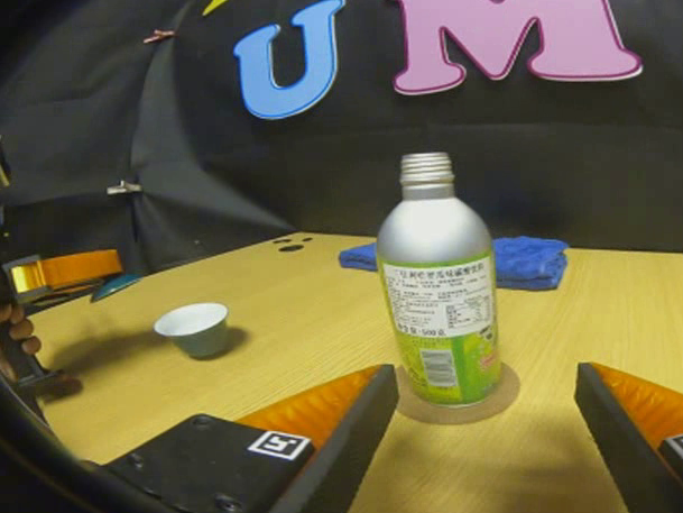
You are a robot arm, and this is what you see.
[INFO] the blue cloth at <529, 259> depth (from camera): 38.0 cm
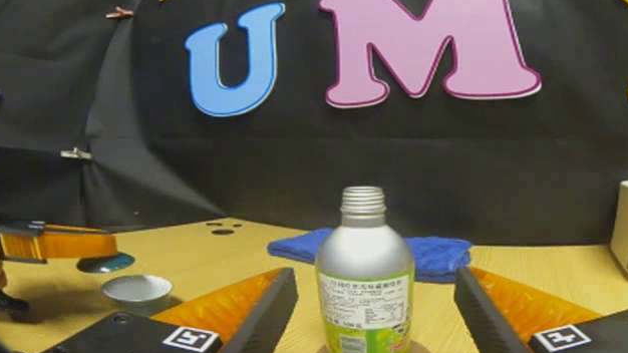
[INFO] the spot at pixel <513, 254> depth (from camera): 43.3 cm
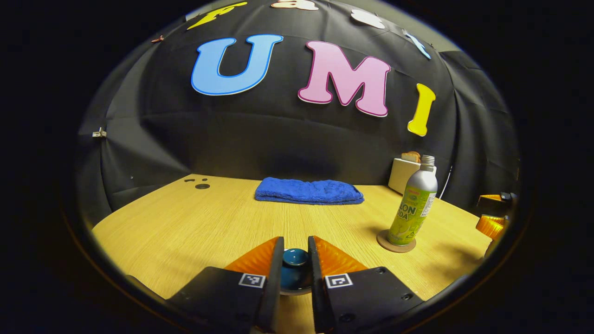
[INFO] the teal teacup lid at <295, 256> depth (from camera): 10.8 cm
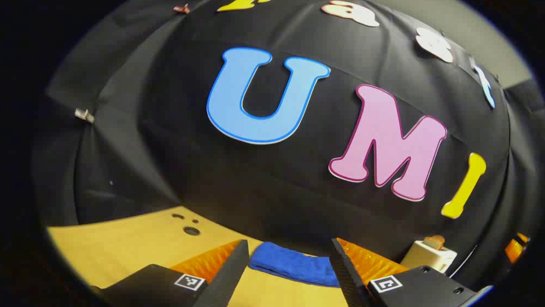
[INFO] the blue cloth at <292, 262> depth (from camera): 41.0 cm
